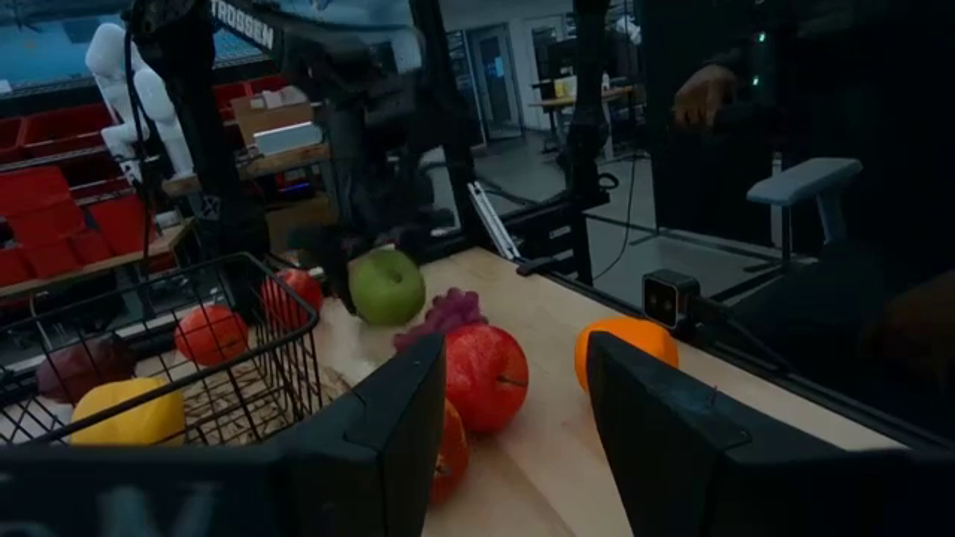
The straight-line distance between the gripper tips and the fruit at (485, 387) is 25.4 cm.
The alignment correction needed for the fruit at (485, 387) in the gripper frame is 0.8 cm left and 14.4 cm down.
